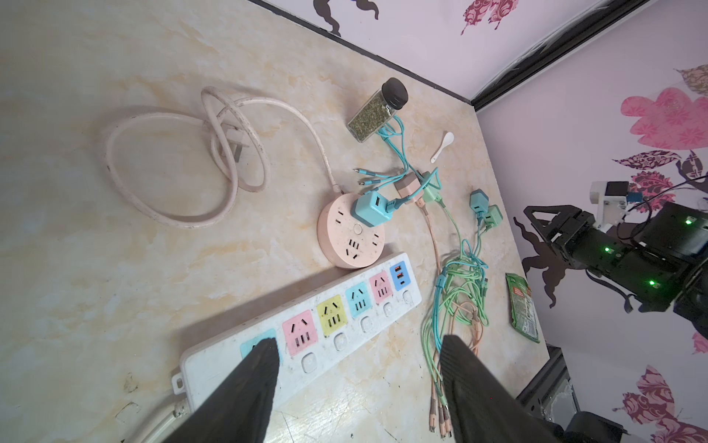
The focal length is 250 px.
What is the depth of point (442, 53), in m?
0.636
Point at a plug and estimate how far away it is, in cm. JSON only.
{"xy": [492, 219], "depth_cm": 61.7}
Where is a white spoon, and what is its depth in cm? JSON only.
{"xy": [448, 139], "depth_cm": 61.9}
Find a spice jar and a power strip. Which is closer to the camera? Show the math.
Spice jar: at (389, 99), depth ≈ 36.3 cm
Power strip: at (330, 320), depth ≈ 28.9 cm
Comparison: 28.9 < 36.3
Closer: power strip
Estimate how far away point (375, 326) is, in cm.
32.3
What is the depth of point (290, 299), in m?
0.299
